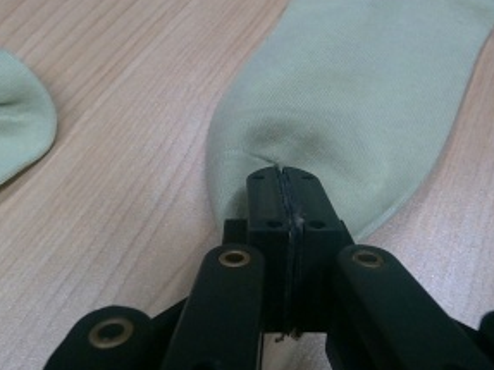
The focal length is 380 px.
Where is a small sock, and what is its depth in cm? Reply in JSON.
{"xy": [339, 105], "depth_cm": 12.5}
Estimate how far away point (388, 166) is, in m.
0.12
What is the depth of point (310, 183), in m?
0.09
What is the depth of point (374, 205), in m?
0.11
